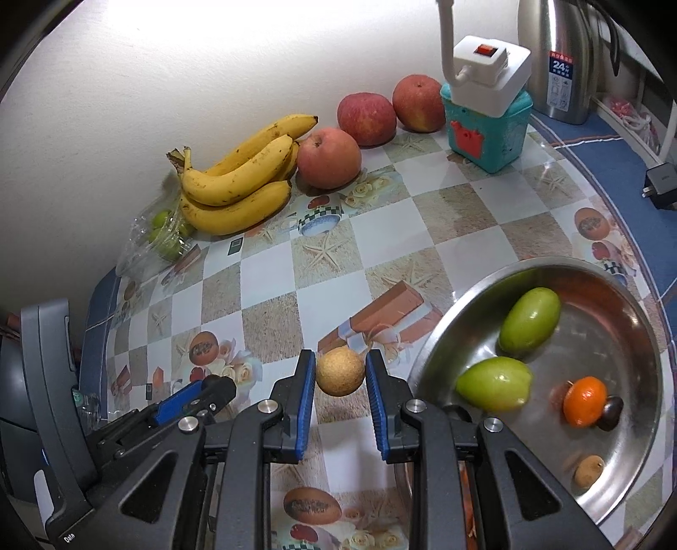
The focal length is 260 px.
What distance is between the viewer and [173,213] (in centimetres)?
34.1

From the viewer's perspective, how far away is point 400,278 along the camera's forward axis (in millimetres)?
216

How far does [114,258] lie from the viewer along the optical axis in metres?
0.48

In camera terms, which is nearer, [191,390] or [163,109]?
[191,390]

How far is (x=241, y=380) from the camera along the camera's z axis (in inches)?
9.18

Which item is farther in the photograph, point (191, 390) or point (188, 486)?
point (191, 390)

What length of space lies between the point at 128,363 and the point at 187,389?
27.5 cm

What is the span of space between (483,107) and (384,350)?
21.8cm

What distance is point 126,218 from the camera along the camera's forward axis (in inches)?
15.75

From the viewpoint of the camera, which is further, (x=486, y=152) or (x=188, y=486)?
(x=486, y=152)

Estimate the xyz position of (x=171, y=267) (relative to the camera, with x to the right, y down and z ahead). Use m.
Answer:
(-0.268, -0.038, 0.358)

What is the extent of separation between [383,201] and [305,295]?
0.12m

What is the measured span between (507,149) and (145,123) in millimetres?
499

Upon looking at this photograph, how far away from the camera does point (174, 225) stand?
1.028 feet

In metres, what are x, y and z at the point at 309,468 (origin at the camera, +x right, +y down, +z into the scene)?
(-0.023, 0.148, 0.179)

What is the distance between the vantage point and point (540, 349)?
15.1cm

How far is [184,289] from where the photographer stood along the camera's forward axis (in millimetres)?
316
